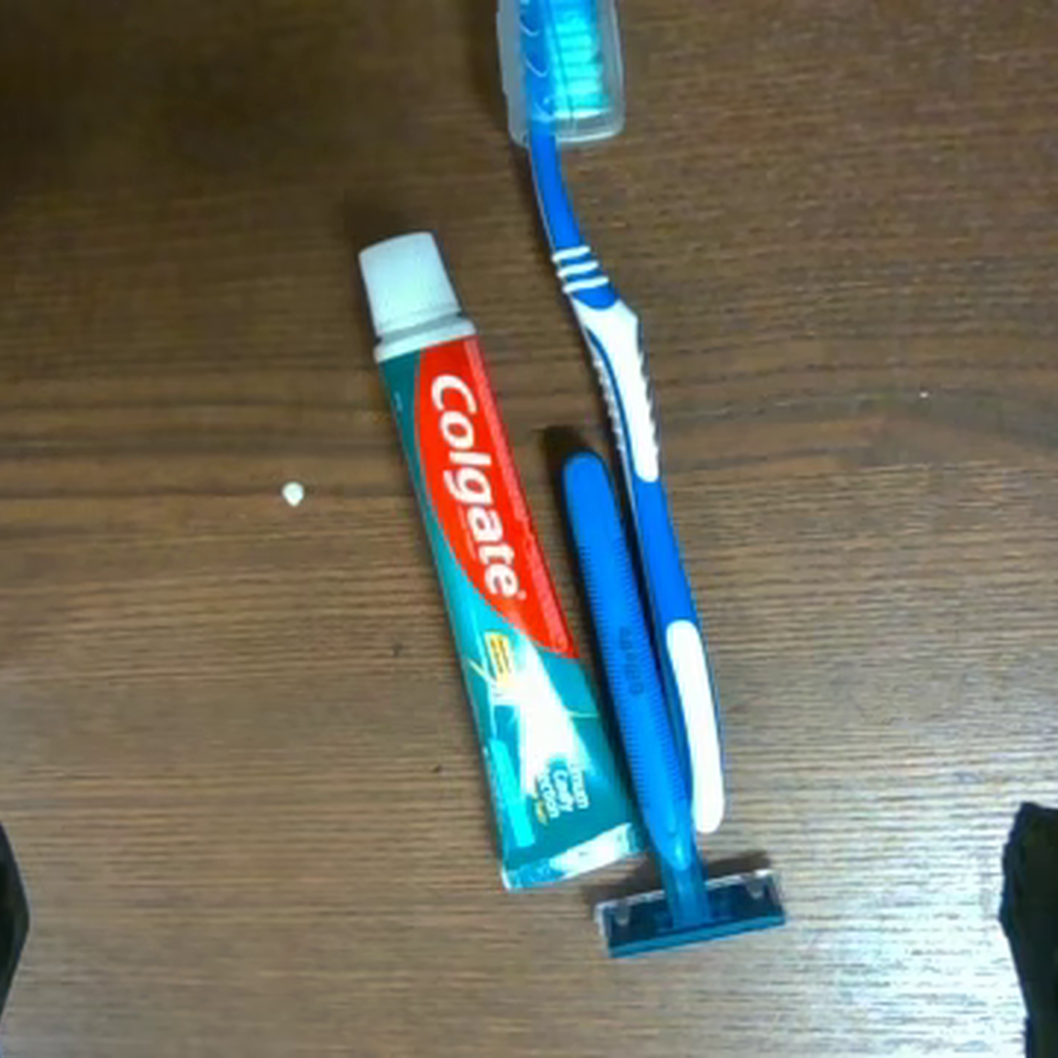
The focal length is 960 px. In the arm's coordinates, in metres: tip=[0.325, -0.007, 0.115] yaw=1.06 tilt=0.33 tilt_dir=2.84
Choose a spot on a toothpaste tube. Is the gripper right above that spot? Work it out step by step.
Toothpaste tube: at (486, 589)
Going straight down, the gripper lands at: (516, 638)
Gap right in the image: about -0.006 m
Gap up in the image: about 0.011 m
Image right, in the arm's axes = (cos(yaw), sin(yaw)) = (cos(1.06), sin(1.06)) = (0.489, 0.872)
Image up, in the arm's axes = (-sin(yaw), cos(yaw)) = (-0.872, 0.489)
Move = gap right * image right + gap up * image up = -0.006 * (0.489, 0.872) + 0.011 * (-0.872, 0.489) = (-0.013, 0.000) m
Goal = tip + move = (0.325, -0.007) + (-0.013, 0.000) = (0.312, -0.007) m
Distance to move = sqrt((-0.013)^2 + 0.000^2) = 0.013 m
Lined up (within 0.02 m)? 0.013 < 0.02, so yes
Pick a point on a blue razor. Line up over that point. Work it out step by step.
Blue razor: at (633, 733)
Going straight down, the gripper lands at: (516, 638)
Gap right in the image: about 0.026 m
Gap up in the image: about -0.021 m
Image right, in the arm's axes = (cos(yaw), sin(yaw)) = (cos(1.06), sin(1.06)) = (0.489, 0.872)
Image up, in the arm's axes = (-sin(yaw), cos(yaw)) = (-0.872, 0.489)
Move = gap right * image right + gap up * image up = 0.026 * (0.489, 0.872) + (-0.021) * (-0.872, 0.489) = (0.031, 0.012) m
Goal = tip + move = (0.325, -0.007) + (0.031, 0.012) = (0.356, 0.005) m
Distance to move = sqrt(0.031^2 + 0.012^2) = 0.033 m
Already lined up (within 0.02 m)? 0.033 >= 0.02, so no
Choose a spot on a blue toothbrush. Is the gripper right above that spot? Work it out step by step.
Blue toothbrush: at (606, 324)
Going straight down, the gripper lands at: (516, 638)
Gap right in the image: about 0.018 m
Gap up in the image: about 0.066 m
Image right, in the arm's axes = (cos(yaw), sin(yaw)) = (cos(1.06), sin(1.06)) = (0.489, 0.872)
Image up, in the arm's axes = (-sin(yaw), cos(yaw)) = (-0.872, 0.489)
Move = gap right * image right + gap up * image up = 0.018 * (0.489, 0.872) + 0.066 * (-0.872, 0.489) = (-0.049, 0.048) m
Goal = tip + move = (0.325, -0.007) + (-0.049, 0.048) = (0.276, 0.041) m
Distance to move = sqrt((-0.049)^2 + 0.048^2) = 0.069 m
Lined up (within 0.02 m)? 0.069 >= 0.02, so no
